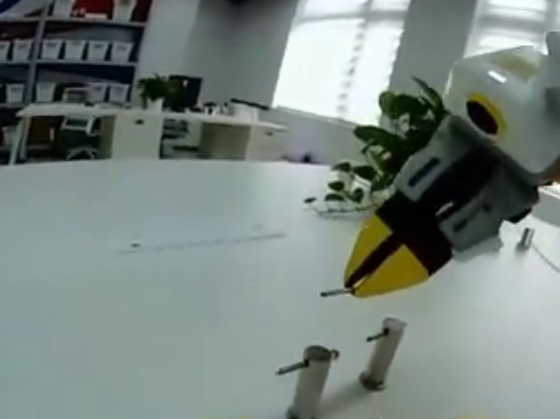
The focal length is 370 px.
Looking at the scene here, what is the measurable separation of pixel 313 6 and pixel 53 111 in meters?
3.109

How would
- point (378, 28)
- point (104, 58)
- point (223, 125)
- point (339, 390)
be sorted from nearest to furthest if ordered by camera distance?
point (339, 390), point (378, 28), point (223, 125), point (104, 58)

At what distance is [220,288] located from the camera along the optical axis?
42.3 cm

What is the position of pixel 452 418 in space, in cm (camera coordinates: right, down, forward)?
(14.5, 18.0, 25.8)

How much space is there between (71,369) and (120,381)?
47 millimetres

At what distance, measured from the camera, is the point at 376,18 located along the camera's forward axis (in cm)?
325.1

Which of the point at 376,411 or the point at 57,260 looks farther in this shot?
the point at 57,260

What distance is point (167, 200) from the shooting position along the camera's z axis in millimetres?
707

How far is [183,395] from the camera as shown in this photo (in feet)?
0.828

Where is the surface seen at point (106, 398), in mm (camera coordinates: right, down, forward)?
(-137, 134, 230)

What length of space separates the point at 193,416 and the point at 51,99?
205.92 inches

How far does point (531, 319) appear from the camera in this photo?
18.49 inches

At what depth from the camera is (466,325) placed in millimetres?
424

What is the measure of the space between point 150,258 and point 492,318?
487 millimetres

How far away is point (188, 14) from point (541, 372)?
5.825 m

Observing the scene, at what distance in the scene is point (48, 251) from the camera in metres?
0.425

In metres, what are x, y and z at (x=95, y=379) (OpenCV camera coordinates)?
(-0.153, 0.127, 0.247)

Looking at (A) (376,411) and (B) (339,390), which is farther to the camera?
(B) (339,390)

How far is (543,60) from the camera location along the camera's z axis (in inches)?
5.68

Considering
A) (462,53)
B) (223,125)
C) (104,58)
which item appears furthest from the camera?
(104,58)

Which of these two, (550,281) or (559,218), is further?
(559,218)

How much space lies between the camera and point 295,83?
4.218 metres

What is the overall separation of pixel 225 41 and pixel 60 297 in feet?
19.078
